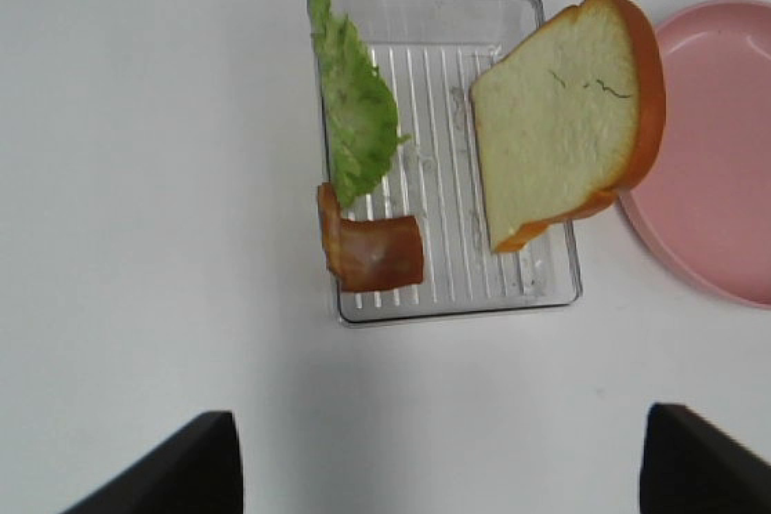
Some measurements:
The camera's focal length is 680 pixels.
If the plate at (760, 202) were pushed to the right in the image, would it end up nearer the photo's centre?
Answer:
no
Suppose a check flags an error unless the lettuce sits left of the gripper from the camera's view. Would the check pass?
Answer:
yes
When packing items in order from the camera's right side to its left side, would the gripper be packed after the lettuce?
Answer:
no
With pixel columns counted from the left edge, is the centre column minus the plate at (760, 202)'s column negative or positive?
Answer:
negative
